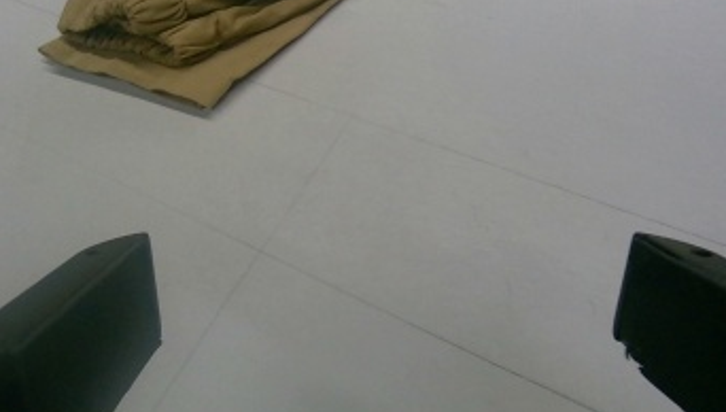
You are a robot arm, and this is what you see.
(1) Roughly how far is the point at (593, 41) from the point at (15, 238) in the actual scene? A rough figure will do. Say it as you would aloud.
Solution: thirty-four centimetres
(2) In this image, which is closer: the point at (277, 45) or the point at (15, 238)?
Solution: the point at (15, 238)
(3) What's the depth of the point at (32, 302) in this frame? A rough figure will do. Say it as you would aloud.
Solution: six centimetres
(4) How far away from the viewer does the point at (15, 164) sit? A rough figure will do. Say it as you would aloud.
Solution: twenty-five centimetres
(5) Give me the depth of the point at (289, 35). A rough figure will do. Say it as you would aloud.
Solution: twenty-nine centimetres
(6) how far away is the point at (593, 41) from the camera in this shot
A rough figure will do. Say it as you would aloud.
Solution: twenty-eight centimetres
